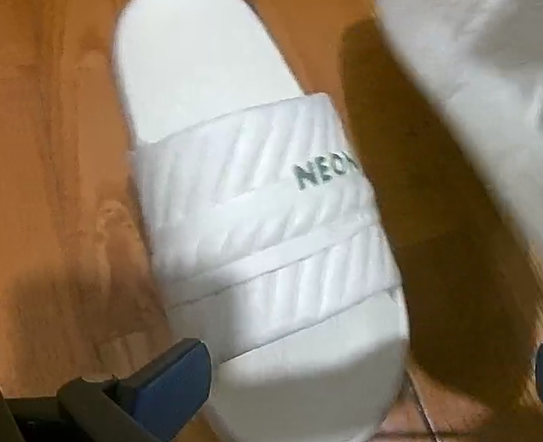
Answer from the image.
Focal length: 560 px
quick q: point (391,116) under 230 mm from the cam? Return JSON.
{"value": false}
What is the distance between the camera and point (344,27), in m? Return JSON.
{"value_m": 0.332}
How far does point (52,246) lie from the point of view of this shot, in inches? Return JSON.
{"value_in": 10.1}
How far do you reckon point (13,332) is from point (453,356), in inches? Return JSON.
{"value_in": 8.4}
